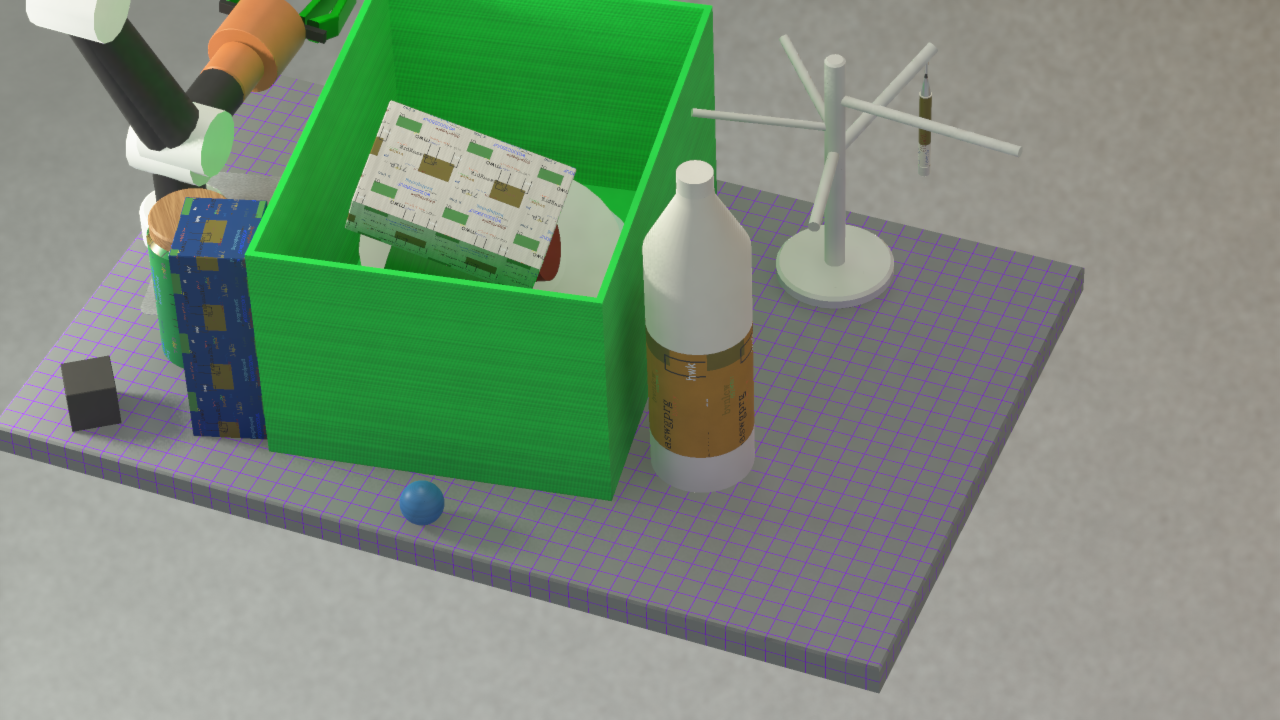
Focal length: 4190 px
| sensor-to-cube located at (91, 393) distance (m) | 3.56 |
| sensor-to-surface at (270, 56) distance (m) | 3.74 |
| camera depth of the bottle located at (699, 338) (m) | 3.39 |
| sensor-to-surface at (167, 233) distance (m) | 3.54 |
